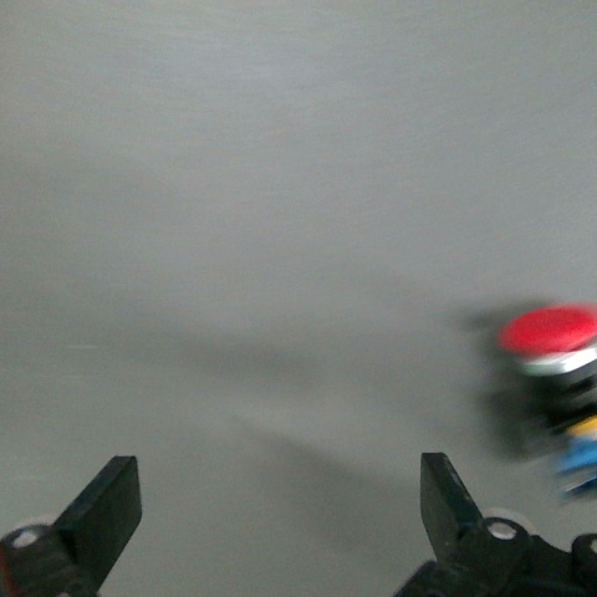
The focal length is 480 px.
what in-plane offset gets the end effector aligned with the loose red button at pixel column 557, row 373 in the wrist cam view
In centimetres, please.
Answer: 11.0 cm to the right, then 3.1 cm up.
How far ahead along the tool axis is the loose red button at pixel column 557, row 373 from the TCP? In centimetres, please.
Answer: About 3.4 cm.
